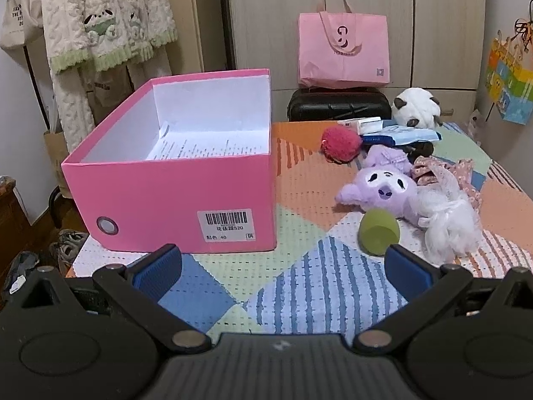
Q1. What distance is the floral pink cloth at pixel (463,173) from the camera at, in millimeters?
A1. 343 millimeters

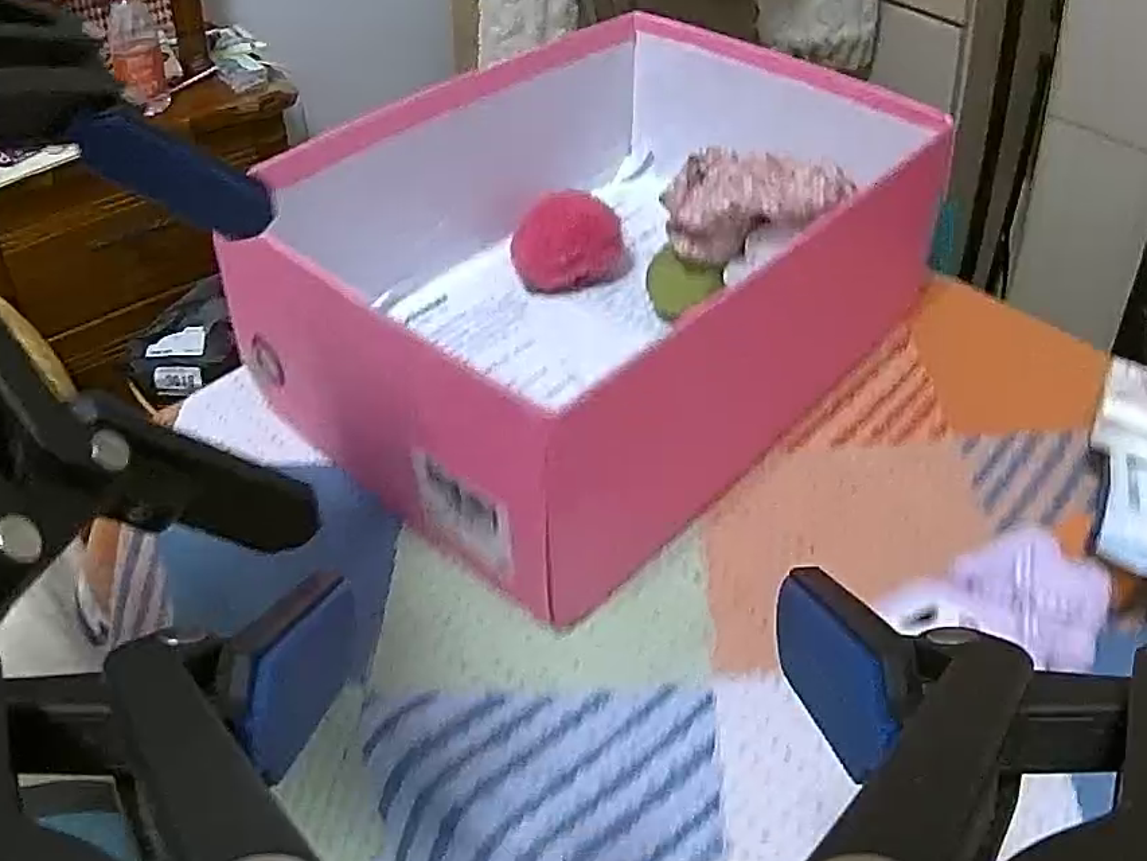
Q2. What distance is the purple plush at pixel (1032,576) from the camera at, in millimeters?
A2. 311 millimeters

